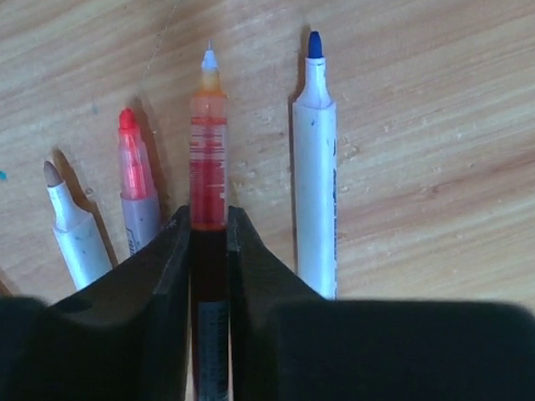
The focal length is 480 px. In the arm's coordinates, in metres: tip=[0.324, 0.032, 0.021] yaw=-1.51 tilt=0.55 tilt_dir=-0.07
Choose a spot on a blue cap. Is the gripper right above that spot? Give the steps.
Blue cap: pixel (316, 52)
Where the gripper would land: (212, 215)
Offset right in the image ≈ 0.029 m
Offset up in the image ≈ 0.052 m
Image right, in the arm's axes = (cos(yaw), sin(yaw)) = (cos(-1.51), sin(-1.51)) = (0.061, -0.998)
Image up, in the arm's axes = (-sin(yaw), cos(yaw)) = (0.998, 0.061)
Move = offset right · image right + offset up · image up = 0.029 · (0.061, -0.998) + 0.052 · (0.998, 0.061) = (0.054, -0.026) m
Goal = tip + move = (0.324, 0.032) + (0.054, -0.026) = (0.378, 0.006) m
Distance to move = √(0.054² + (-0.026)²) = 0.060 m
Lined up (within 0.02 m)? 0.060 ≥ 0.02, so no
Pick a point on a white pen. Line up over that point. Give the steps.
White pen: pixel (78, 236)
Where the gripper would land: (212, 215)
Offset right in the image ≈ -0.041 m
Offset up in the image ≈ -0.002 m
Image right, in the arm's axes = (cos(yaw), sin(yaw)) = (cos(-1.51), sin(-1.51)) = (0.061, -0.998)
Image up, in the arm's axes = (-sin(yaw), cos(yaw)) = (0.998, 0.061)
Move = offset right · image right + offset up · image up = -0.041 · (0.061, -0.998) + (-0.002) · (0.998, 0.061) = (-0.004, 0.041) m
Goal = tip + move = (0.324, 0.032) + (-0.004, 0.041) = (0.320, 0.073) m
Distance to move = √((-0.004)² + 0.041²) = 0.041 m
Already lined up (within 0.02 m)? 0.041 ≥ 0.02, so no
